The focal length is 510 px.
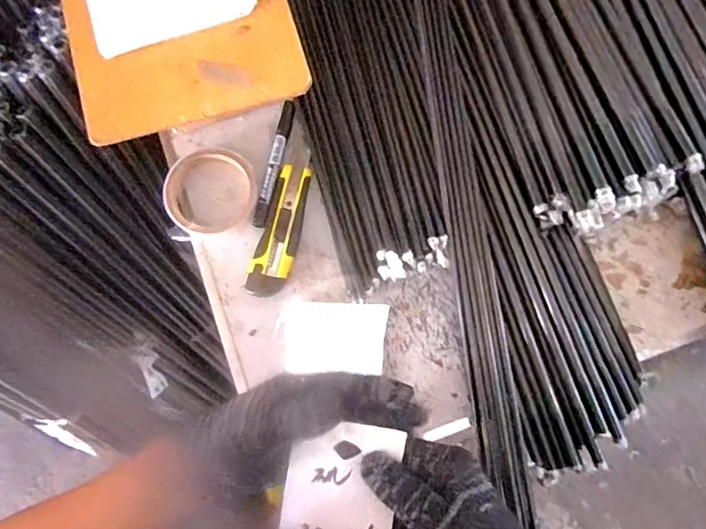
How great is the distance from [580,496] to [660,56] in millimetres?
1061

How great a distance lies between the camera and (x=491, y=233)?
1.625 ft

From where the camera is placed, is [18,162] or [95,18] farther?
[18,162]

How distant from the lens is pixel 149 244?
869mm

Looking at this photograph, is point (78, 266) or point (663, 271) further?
point (78, 266)

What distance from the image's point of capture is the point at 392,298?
50.6cm

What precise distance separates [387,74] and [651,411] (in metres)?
1.140

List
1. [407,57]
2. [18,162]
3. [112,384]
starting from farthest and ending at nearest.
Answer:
[112,384]
[18,162]
[407,57]

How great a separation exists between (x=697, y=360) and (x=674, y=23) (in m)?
1.121

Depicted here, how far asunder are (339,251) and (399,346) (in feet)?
0.366

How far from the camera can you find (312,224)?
522 mm

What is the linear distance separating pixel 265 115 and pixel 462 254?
256 millimetres

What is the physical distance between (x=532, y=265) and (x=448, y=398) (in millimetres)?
151

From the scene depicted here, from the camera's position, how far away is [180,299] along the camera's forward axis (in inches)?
36.85

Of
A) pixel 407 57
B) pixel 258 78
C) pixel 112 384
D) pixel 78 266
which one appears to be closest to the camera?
pixel 258 78

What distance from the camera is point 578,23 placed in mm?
528

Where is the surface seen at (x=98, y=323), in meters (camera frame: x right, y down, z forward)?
(-0.437, 0.102, 0.861)

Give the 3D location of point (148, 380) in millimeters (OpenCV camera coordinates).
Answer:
(-382, 217, 938)

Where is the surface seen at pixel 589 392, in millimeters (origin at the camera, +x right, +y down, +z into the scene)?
(210, 114, 460)

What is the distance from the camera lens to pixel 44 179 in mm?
700

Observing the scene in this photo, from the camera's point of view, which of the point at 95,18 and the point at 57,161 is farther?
the point at 57,161

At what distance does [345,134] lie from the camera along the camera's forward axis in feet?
1.738

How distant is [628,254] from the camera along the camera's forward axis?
20.72 inches
